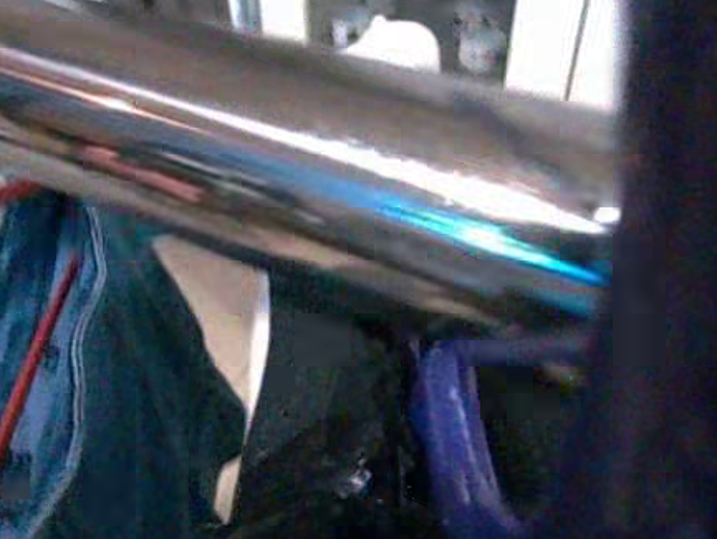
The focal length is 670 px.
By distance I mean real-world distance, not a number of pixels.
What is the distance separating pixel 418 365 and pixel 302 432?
0.014m

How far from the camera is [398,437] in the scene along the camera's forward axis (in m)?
0.066

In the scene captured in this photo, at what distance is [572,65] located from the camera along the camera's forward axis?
617 millimetres

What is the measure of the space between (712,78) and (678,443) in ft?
0.098

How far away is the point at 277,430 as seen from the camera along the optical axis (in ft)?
0.214

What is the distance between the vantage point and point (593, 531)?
63mm

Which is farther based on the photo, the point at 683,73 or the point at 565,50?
the point at 565,50

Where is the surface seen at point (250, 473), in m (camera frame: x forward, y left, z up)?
(0.063, 0.010, -0.019)

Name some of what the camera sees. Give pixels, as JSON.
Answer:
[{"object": "purple hanger", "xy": [457, 466]}]

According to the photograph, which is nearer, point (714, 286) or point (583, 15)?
point (714, 286)

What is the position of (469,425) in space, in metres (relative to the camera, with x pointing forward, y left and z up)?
(0.068, -0.011, -0.016)

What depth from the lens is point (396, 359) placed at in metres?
0.071

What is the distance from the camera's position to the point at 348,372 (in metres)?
0.069

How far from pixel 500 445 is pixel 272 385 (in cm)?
2.5

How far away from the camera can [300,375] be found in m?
0.070

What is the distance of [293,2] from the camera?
2.393 feet

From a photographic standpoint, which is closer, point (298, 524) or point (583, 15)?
point (298, 524)
